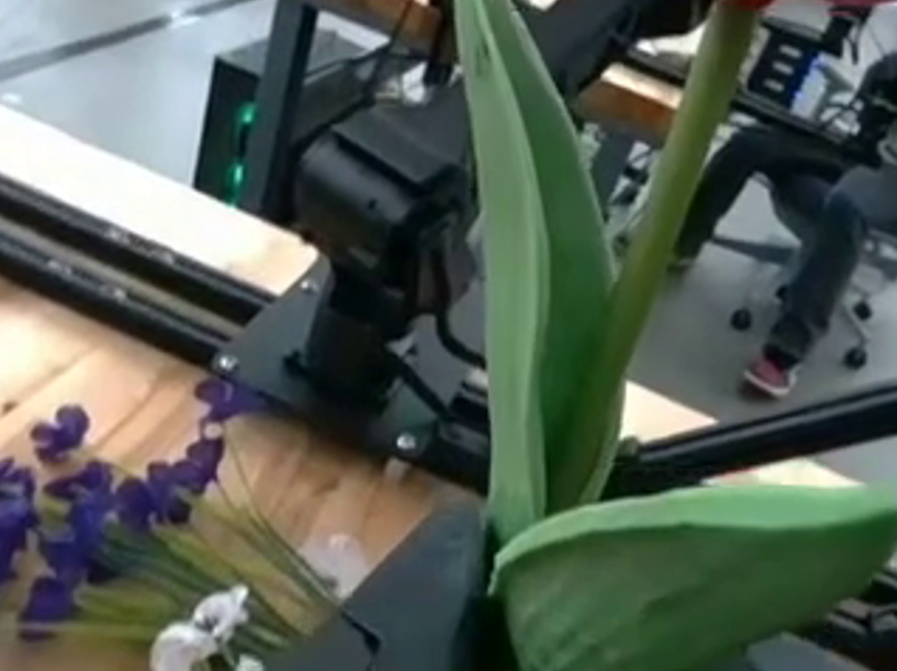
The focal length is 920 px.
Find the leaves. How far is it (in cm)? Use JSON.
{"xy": [672, 593], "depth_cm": 6.9}
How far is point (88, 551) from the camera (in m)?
0.37
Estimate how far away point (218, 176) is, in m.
2.08
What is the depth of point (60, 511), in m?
0.38
